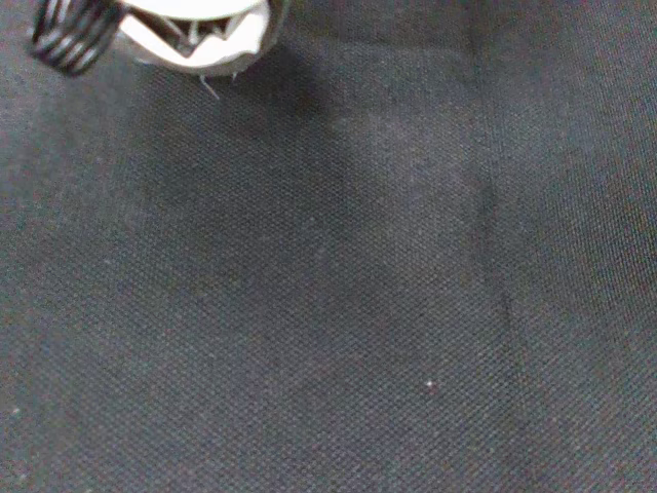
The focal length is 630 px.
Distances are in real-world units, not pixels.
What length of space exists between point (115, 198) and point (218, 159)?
1.9 centimetres

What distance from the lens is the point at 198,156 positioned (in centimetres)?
11.6

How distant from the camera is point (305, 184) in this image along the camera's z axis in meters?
0.117

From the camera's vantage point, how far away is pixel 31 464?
9.1 centimetres

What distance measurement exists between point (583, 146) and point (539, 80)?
0.018 metres

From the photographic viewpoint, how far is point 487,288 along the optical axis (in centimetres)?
11.2

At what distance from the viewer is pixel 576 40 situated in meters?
0.141

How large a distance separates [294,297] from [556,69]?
0.257ft

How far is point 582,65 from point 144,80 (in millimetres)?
93

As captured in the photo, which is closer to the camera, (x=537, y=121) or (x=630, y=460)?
(x=630, y=460)

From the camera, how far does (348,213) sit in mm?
115

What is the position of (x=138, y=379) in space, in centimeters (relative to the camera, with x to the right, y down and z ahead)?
(-3.0, 2.1, 9.8)

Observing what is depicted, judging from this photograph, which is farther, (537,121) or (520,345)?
(537,121)

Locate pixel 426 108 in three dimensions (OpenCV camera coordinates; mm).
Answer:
(19, -28, 128)

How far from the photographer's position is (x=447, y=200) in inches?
4.69

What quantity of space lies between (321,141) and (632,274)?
63 millimetres

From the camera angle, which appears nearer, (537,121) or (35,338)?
(35,338)

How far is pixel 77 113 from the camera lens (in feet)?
0.383

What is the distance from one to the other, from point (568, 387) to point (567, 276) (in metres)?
0.021

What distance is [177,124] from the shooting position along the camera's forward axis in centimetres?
11.9

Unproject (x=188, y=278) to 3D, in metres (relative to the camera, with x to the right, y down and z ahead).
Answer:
(-0.024, 0.005, 0.106)
